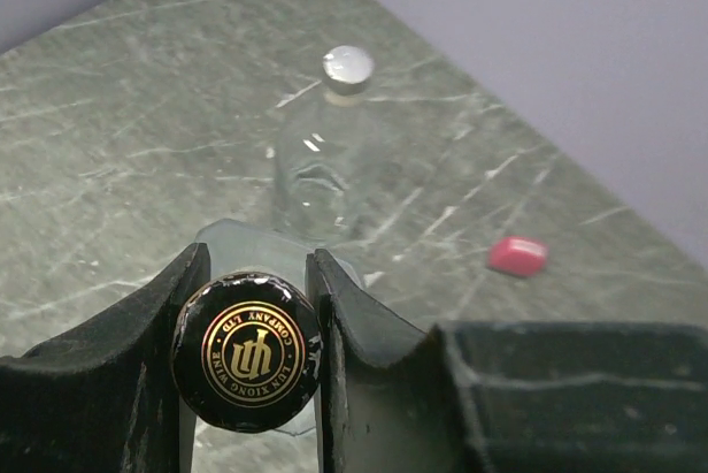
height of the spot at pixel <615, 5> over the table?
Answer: 6.5 inches.
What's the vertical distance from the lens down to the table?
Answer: 19.2 inches.
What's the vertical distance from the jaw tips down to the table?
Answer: 13.6 inches.
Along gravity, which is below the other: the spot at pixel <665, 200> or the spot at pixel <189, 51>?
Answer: The spot at pixel <189, 51>.
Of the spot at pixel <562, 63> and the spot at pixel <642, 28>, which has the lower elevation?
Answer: The spot at pixel <562, 63>.
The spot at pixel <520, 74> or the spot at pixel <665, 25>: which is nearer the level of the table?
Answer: The spot at pixel <520, 74>.
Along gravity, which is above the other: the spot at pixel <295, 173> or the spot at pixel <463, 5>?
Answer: The spot at pixel <295, 173>.
